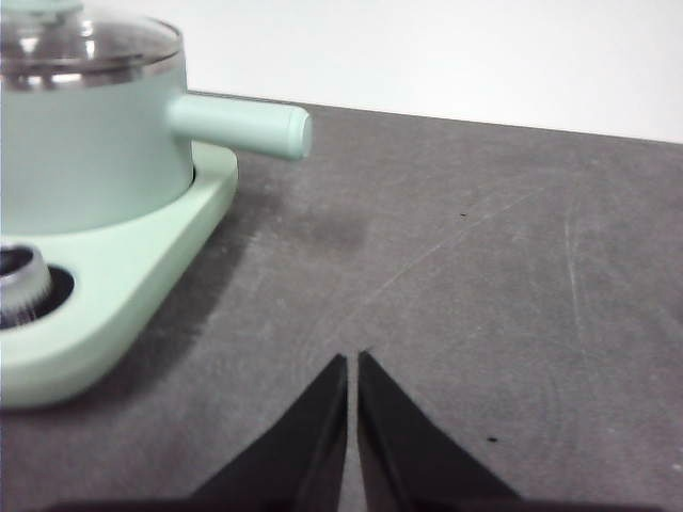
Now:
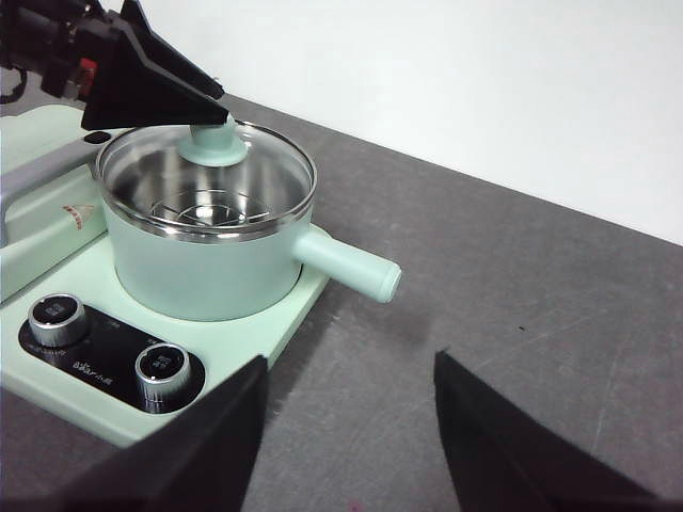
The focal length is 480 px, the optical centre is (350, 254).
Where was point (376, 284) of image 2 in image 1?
[281, 133]
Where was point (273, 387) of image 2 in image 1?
[185, 314]
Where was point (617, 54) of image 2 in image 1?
out of view
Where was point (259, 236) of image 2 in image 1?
[110, 82]
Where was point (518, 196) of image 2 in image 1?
[425, 120]
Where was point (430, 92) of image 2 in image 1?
[310, 28]
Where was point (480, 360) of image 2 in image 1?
[428, 247]
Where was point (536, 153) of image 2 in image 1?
[431, 70]
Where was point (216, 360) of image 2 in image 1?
[87, 267]
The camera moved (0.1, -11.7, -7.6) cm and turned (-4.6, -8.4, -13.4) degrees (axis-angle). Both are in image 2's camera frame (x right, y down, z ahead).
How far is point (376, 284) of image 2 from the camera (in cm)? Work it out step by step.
Match in image 1: (281, 133)
Lens distortion: small
Without the rotation = (281, 133) rotated by (4.6, 8.4, 13.4) degrees = (385, 87)
Parallax in y = 87 - 284 = -197 px
Pixels from centre = 87 - 254 = -167 px
Depth = (focal length × move down - pixels from centre × move ahead) / parallax = (480 × (-11.7) - (-167) × (-7.6)) / (-197) = (-5616 - 1269.2) / (-197) = -6885.2 / (-197) = 35.0 cm
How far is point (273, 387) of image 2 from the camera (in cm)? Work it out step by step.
Match in image 1: (185, 314)
Lens distortion: small
Without the rotation = (185, 314) rotated by (4.6, 8.4, 13.4) degrees = (256, 244)
Parallax in y = 244 - 387 = -143 px
Pixels from centre = 244 - 254 = -10 px
Depth = (focal length × move down - pixels from centre × move ahead) / parallax = (480 × (-11.7) - (-10) × (-7.6)) / (-143) = (-5616 - 76) / (-143) = -5692 / (-143) = 39.8 cm
